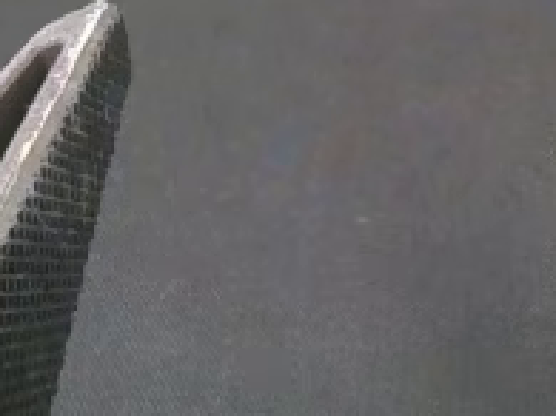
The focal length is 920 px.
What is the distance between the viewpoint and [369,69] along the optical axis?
0.393 meters

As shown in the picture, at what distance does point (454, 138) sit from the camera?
37.1cm

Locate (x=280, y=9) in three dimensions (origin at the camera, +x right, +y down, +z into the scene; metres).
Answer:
(0.002, -0.091, 0.417)

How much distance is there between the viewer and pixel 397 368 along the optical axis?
1.080 feet

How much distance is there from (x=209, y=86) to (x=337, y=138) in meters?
0.063

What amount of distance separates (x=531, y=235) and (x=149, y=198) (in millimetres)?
150

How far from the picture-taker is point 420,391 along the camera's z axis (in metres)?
0.324

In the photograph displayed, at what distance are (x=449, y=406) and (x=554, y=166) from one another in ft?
0.343

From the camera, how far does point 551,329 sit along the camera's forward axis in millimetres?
328

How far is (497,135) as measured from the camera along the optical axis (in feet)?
1.212

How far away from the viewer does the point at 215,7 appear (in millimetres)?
423

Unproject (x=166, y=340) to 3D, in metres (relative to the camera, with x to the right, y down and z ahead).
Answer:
(-0.038, 0.046, 0.346)

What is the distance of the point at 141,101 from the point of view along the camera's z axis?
1.318 ft

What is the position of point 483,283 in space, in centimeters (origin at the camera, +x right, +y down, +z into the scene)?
(7.6, 2.8, 33.9)

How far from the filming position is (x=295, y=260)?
1.164ft

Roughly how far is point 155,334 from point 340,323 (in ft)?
0.219
